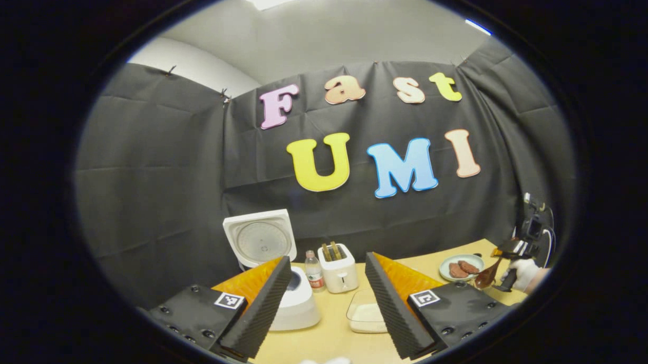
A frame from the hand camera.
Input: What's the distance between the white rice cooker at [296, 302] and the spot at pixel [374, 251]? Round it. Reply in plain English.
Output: I get 63 centimeters.
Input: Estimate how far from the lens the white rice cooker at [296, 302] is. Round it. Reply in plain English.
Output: It's about 33 centimeters away.
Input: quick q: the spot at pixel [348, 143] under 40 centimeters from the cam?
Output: No
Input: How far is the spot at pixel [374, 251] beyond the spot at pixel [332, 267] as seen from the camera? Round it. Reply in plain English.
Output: The spot at pixel [374, 251] is farther by 30 centimeters.
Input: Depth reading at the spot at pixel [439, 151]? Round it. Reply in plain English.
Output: That's 74 centimeters.
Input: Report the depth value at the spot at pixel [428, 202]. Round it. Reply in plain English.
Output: The spot at pixel [428, 202] sits about 76 centimeters away.
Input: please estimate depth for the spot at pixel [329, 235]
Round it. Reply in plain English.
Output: The spot at pixel [329, 235] sits about 90 centimeters away.
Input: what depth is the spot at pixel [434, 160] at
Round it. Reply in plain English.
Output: 75 centimeters, roughly.
